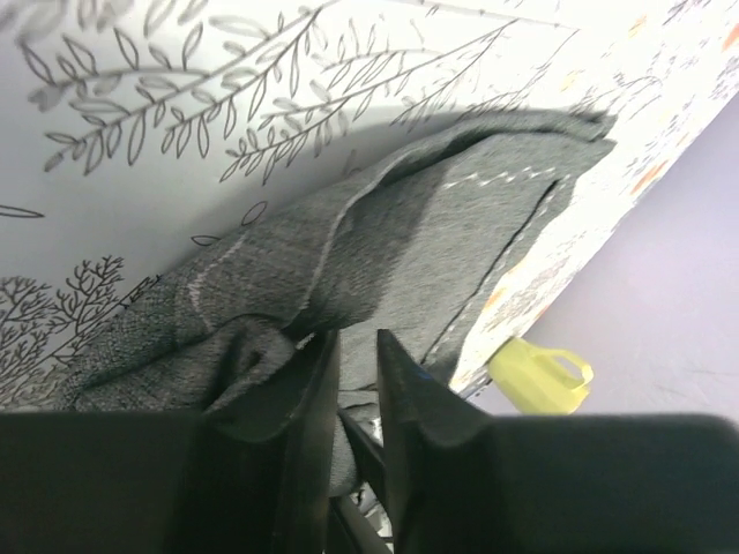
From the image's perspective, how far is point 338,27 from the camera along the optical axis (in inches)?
3.30

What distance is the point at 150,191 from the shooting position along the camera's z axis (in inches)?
3.17

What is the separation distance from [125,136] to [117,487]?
0.06m

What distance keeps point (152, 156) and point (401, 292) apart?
0.13 m

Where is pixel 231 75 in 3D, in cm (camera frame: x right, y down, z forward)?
(-2.2, -3.5, 7.6)

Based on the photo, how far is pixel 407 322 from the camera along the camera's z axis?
220 mm

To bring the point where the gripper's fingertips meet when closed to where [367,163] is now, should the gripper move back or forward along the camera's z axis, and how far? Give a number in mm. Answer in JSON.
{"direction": "back", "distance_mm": 30}

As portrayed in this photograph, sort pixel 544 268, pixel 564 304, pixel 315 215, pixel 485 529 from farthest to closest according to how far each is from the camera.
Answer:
pixel 564 304
pixel 544 268
pixel 315 215
pixel 485 529

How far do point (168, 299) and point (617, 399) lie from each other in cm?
72.6

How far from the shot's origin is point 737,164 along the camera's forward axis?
522mm

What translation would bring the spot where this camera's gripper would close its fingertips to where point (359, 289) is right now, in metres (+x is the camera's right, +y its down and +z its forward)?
(0.001, -0.016, -0.016)

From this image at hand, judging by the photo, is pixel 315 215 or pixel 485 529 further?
pixel 315 215

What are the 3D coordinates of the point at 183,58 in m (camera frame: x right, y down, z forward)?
(-0.027, -0.034, 0.068)

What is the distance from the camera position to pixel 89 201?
0.07 metres

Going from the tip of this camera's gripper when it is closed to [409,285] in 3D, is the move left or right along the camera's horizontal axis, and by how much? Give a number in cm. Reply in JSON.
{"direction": "right", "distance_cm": 2.2}

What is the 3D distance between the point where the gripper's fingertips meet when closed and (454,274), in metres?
0.09

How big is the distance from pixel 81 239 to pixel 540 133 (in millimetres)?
157

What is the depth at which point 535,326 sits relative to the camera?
724 mm

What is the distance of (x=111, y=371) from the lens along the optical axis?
0.10m

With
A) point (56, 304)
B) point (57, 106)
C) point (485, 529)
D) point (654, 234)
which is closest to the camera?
point (485, 529)

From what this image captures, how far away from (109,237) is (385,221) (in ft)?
0.23

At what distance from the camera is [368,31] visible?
0.09 meters

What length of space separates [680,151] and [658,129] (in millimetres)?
220

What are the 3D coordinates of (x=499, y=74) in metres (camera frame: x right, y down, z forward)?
(0.041, -0.061, 0.133)

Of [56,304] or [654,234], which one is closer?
[56,304]

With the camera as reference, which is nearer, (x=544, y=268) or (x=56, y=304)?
(x=56, y=304)

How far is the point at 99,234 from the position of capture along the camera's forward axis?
7.9 centimetres
